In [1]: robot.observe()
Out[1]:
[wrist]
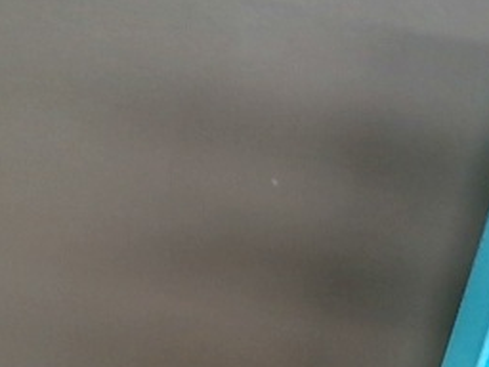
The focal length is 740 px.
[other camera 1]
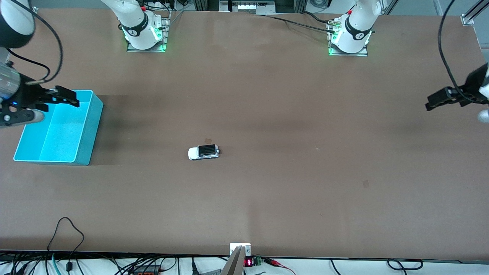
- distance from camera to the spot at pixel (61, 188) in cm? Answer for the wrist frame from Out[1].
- approx. 53.4 cm
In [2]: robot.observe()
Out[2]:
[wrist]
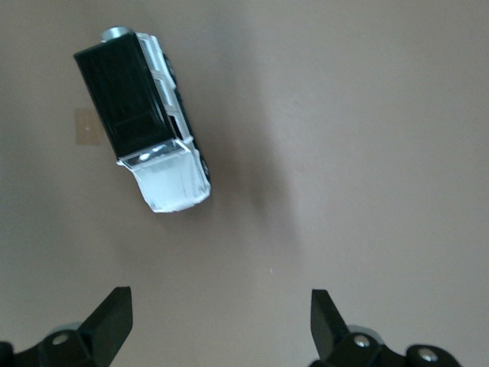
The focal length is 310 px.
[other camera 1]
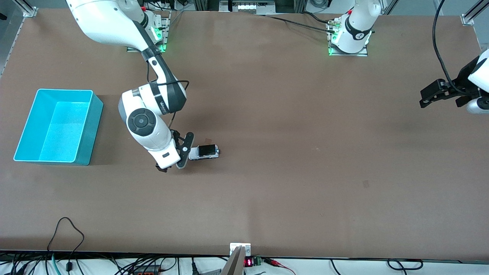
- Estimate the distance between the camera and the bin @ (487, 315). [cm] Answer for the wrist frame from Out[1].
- approx. 43.6 cm
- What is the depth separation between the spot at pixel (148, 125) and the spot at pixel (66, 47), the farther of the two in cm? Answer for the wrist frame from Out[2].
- approx. 3.5 cm
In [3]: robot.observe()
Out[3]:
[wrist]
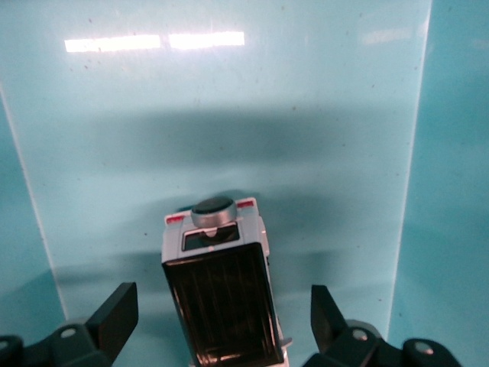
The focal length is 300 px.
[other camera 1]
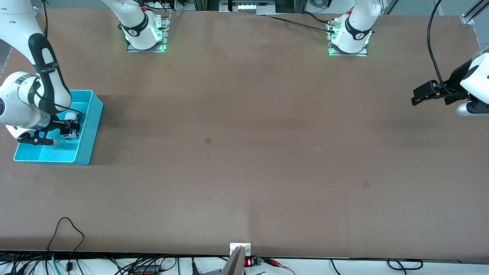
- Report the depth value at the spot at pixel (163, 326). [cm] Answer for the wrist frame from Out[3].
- approx. 19.3 cm
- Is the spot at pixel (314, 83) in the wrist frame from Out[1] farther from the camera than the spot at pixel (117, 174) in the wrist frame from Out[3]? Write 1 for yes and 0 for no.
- 1
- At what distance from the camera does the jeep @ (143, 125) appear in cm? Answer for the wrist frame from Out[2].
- approx. 20.0 cm
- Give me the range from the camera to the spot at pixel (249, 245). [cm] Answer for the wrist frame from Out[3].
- approx. 12.7 cm
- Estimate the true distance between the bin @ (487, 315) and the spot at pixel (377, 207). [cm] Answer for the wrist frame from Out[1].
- approx. 11.3 cm
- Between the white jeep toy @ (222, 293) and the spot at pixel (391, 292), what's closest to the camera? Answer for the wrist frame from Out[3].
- the white jeep toy @ (222, 293)
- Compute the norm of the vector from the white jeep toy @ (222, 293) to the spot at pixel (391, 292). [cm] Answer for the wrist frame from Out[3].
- approx. 13.9 cm
